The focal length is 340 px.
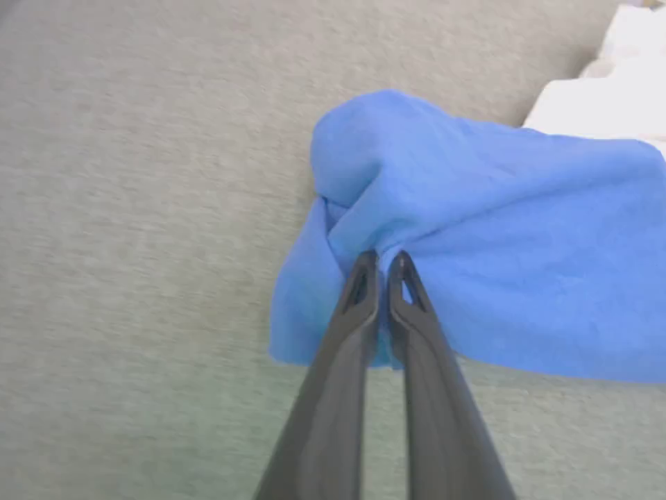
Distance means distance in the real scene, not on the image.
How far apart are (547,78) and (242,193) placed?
206 mm

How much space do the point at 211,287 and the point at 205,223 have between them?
0.102ft

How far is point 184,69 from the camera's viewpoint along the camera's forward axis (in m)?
0.195

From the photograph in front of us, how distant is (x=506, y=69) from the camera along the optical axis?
207 mm

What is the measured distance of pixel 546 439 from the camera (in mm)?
139

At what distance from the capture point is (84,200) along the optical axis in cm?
16.9

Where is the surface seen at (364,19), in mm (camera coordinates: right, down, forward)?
(20, -152, 217)

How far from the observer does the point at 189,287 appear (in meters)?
0.158

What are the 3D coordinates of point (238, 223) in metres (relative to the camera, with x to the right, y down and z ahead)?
(-0.044, -0.013, 0.168)

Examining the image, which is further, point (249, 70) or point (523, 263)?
point (249, 70)

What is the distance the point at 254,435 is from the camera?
142 millimetres

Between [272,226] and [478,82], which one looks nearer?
[272,226]

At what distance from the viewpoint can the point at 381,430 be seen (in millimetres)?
137

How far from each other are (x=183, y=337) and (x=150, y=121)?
0.371ft

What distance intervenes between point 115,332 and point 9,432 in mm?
53

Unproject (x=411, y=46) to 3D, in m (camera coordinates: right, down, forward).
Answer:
(0.050, -0.131, 0.211)

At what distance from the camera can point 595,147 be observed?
0.137 meters

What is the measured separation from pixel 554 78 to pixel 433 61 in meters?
0.083

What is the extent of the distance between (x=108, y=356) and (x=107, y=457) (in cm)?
3.8

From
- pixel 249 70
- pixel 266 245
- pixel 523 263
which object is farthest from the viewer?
pixel 249 70

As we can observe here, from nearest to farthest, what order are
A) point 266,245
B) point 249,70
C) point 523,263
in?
point 523,263 → point 266,245 → point 249,70

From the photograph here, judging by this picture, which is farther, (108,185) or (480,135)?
(108,185)

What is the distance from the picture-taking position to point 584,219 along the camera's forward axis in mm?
143
